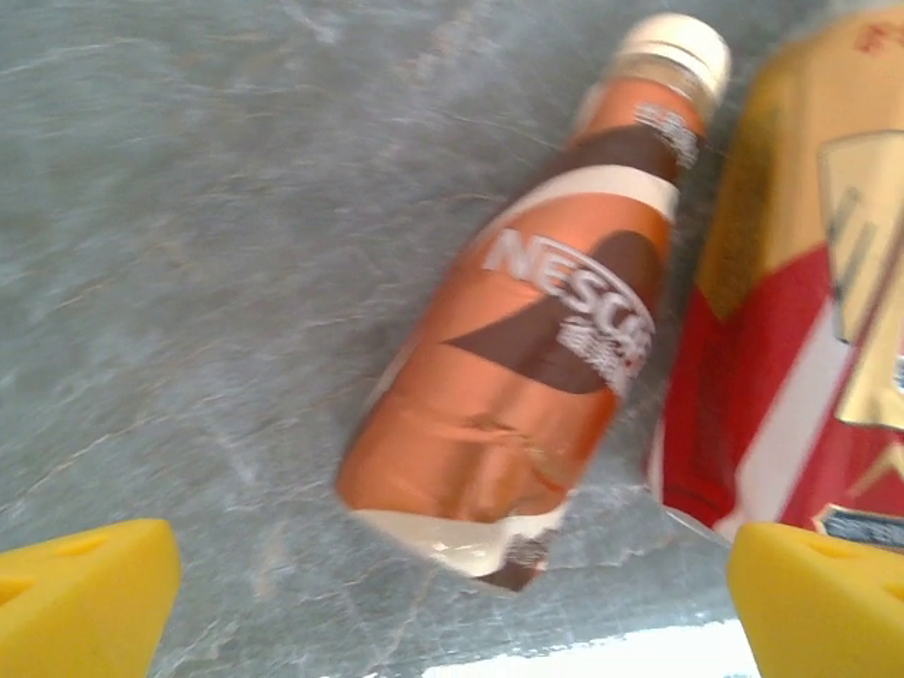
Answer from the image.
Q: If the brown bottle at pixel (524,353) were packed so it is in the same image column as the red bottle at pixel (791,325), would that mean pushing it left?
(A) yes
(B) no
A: (B) no
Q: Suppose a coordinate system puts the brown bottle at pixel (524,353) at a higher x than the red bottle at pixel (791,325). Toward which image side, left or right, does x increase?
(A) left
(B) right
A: (A) left
